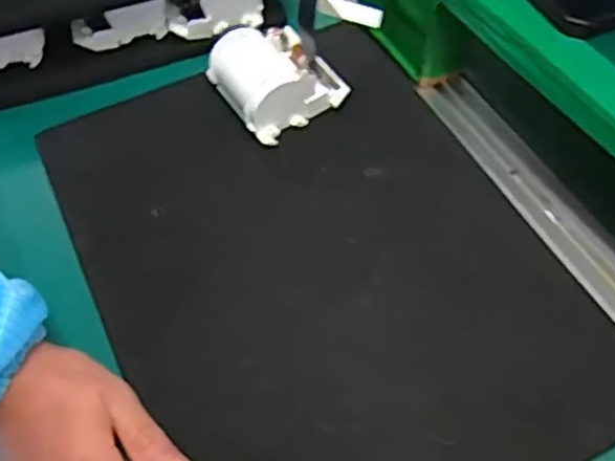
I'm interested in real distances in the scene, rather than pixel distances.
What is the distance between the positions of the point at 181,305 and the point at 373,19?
0.209 metres

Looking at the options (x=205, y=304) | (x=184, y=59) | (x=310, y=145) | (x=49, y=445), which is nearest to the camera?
(x=49, y=445)

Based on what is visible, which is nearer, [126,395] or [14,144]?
[126,395]

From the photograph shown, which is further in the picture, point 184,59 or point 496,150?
point 184,59

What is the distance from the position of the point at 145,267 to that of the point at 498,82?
27.6 cm

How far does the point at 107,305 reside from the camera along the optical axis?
424mm

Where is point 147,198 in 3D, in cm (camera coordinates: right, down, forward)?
(-10.2, -2.0, 46.7)

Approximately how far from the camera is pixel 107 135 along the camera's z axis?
0.502 m

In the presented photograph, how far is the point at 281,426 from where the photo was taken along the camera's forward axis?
0.378 m

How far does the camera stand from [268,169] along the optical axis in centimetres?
47.7

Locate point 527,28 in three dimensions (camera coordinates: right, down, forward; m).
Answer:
(0.123, -0.113, 0.411)

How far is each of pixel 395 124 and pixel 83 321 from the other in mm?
235

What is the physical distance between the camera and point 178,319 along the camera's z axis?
1.398 ft

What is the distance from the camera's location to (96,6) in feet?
1.743

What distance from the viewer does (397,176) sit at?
46.9cm

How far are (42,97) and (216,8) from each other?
5.73 inches

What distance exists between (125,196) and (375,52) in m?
0.210

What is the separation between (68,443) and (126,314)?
0.094 meters

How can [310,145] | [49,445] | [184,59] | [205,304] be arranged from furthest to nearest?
1. [184,59]
2. [310,145]
3. [205,304]
4. [49,445]

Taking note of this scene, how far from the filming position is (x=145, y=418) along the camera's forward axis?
357mm

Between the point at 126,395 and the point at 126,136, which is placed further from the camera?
the point at 126,136

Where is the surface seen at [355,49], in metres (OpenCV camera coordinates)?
(0.035, -0.133, 0.540)

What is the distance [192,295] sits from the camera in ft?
1.436
